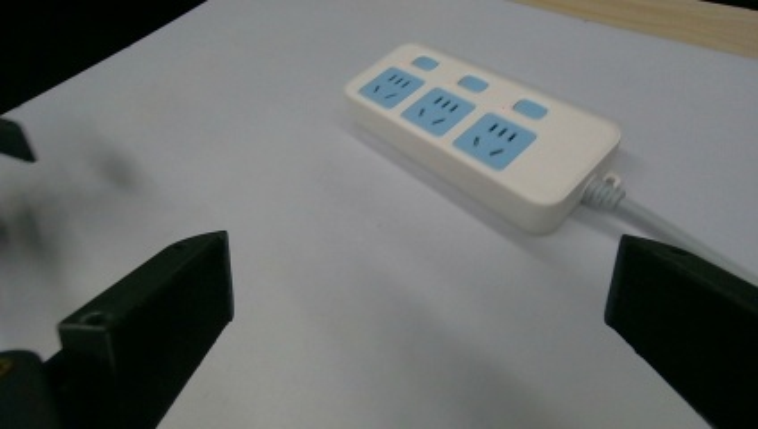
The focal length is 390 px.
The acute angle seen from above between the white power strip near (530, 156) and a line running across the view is 47 degrees.
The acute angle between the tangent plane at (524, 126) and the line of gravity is 89 degrees.
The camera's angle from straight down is 37 degrees.
